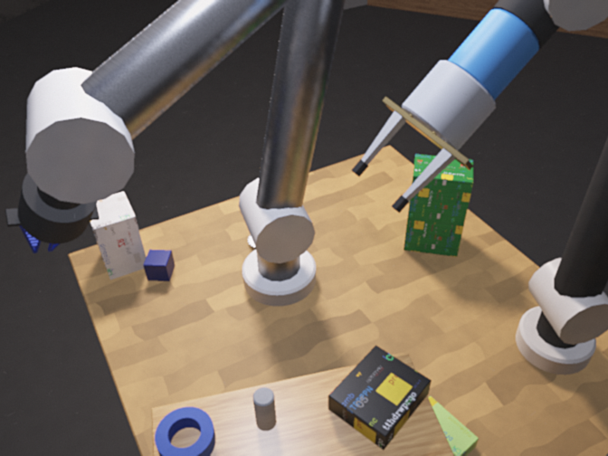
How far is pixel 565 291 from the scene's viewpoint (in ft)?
2.548

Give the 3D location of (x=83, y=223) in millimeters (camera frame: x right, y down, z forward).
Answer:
(-259, -5, 688)

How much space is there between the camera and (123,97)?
1.833 feet

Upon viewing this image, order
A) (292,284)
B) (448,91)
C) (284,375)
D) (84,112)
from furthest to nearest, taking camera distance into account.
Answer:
1. (292,284)
2. (284,375)
3. (448,91)
4. (84,112)

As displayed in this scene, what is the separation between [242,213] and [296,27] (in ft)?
1.045

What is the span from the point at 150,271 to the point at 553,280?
0.636 meters

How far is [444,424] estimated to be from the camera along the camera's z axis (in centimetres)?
76.5

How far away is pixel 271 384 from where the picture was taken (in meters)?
0.625

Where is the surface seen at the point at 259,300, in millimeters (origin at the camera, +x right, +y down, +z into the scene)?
(-74, 120, 955)

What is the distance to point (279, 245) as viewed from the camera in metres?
0.876

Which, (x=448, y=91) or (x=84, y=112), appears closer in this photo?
(x=84, y=112)

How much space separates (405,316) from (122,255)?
484 mm

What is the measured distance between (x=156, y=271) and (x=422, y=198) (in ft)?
1.522

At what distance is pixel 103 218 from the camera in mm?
951

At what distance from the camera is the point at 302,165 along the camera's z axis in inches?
32.19

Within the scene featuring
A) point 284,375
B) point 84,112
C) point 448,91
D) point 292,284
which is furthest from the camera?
point 292,284

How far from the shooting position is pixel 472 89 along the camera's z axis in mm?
559

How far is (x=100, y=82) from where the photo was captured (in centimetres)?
55.7

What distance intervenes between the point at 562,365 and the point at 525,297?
6.18 inches

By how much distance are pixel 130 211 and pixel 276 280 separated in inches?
10.52

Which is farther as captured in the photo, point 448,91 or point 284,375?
point 284,375

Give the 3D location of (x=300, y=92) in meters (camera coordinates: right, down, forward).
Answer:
(-0.004, -0.173, 0.743)
